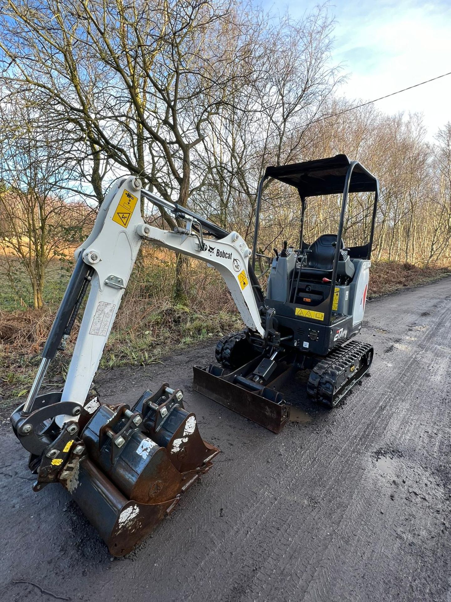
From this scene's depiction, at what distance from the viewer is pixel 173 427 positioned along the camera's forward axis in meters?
2.17

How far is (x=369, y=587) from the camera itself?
5.76 ft

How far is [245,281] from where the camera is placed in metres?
3.38

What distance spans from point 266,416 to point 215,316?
12.1 feet

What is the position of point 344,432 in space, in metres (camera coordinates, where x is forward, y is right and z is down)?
(3.18, 1.23, 1.35)

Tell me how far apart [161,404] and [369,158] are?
16.6m

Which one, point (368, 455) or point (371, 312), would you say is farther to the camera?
point (371, 312)

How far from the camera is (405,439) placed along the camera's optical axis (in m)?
3.10

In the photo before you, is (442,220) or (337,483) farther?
(442,220)

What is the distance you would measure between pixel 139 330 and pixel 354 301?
3.72m

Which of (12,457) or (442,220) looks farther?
(442,220)

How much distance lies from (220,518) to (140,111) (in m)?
6.74

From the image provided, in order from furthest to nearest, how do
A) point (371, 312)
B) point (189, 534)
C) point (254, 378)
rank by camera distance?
point (371, 312) → point (254, 378) → point (189, 534)

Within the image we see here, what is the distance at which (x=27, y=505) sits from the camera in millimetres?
2191

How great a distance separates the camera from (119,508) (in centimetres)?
178

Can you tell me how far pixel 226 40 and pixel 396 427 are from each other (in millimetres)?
8786

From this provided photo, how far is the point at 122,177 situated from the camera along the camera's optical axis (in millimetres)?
2152

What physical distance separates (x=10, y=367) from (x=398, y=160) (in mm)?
19081

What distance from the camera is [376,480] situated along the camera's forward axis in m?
2.55

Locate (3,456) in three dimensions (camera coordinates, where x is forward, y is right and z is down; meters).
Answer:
(2.65, -1.90, 1.33)

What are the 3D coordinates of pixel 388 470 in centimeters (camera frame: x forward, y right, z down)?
(268, 141, 146)

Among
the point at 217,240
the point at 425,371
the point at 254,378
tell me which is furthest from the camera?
the point at 425,371

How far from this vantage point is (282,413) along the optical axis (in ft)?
10.0
